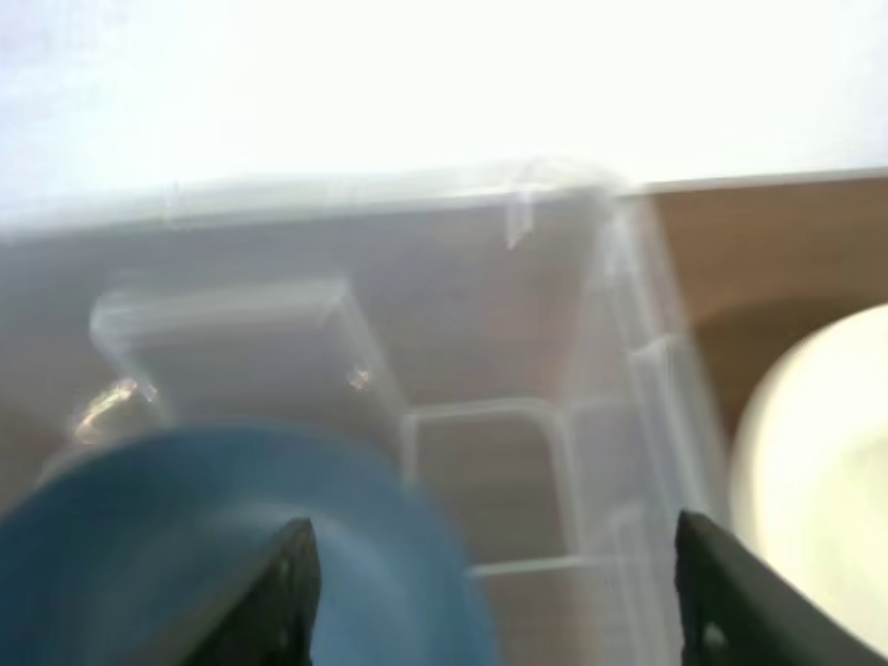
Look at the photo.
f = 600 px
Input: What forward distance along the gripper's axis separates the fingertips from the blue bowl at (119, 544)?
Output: 8.9cm
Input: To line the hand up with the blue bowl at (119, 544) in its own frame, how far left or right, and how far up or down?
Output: left 13.0cm / down 8.7cm
